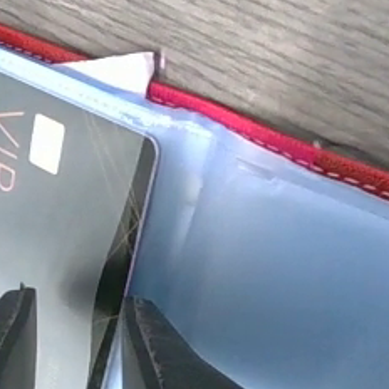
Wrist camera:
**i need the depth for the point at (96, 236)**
approximately 5.8 inches

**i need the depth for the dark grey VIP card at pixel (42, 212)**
approximately 6.0 inches

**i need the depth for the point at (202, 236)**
approximately 5.4 inches

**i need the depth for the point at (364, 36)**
approximately 4.8 inches

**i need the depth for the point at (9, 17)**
approximately 6.3 inches

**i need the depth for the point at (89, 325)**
approximately 6.0 inches

